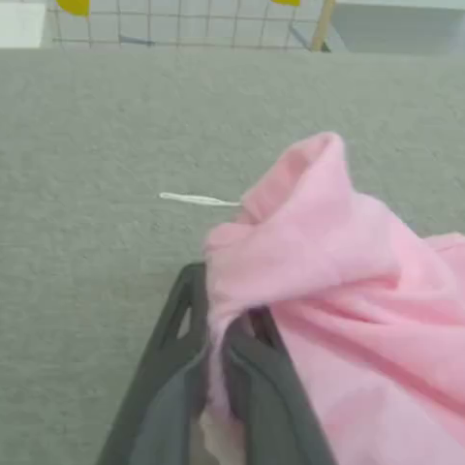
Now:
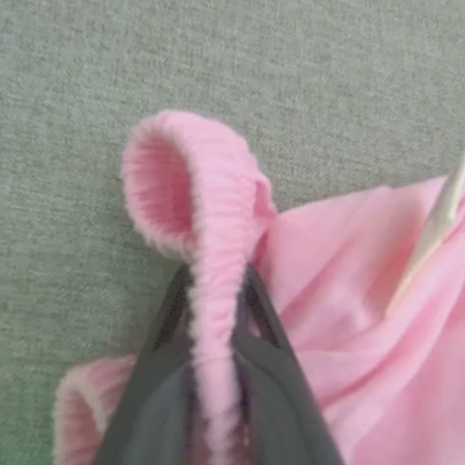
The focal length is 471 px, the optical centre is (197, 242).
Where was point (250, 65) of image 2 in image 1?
[59, 372]
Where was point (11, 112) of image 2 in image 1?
out of view
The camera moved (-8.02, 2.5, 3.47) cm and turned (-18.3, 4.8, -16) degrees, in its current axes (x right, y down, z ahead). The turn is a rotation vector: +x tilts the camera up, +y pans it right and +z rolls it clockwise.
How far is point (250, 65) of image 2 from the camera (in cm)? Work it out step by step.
In image 1: (59, 372)
Lens distortion: small
Without the rotation = (59, 372) rotated by (18.3, -4.8, 16) degrees = (9, 173)
Shift in x = 9 − 250 = -241 px
Pixels from centre = 9 − 197 = -188 px
Depth = (focal length × move right − pixels from centre × move ahead) ÷ shift = (471 × (-8.02) − (-188) × 3.47) ÷ (-241) = (-3777.42 − (-652.36)) ÷ (-241) = -3125.06 ÷ (-241) = 13.0 cm
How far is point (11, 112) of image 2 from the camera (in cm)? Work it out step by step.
In image 1: out of view, so can't triangulate
Estimated depth ≈ 10.6 cm
